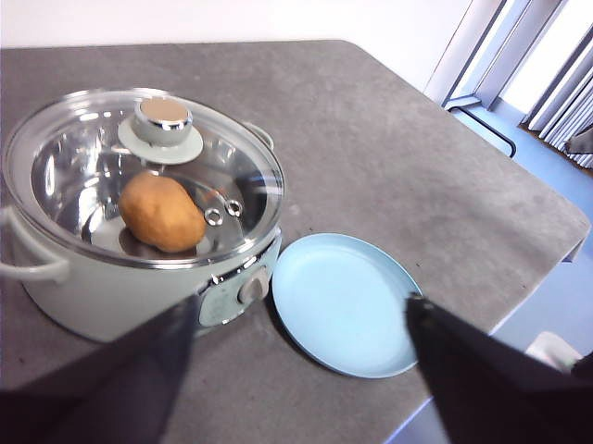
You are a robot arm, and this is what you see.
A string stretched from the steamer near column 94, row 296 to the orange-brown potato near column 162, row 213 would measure 9.6 centimetres.
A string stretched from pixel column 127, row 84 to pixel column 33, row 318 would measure 44.5 centimetres.
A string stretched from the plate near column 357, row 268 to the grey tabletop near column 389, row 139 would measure 38.8 centimetres.
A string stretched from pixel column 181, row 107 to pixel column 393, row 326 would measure 33.7 centimetres.
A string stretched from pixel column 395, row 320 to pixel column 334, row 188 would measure 25.0 centimetres.
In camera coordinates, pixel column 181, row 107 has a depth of 36.7 centimetres.
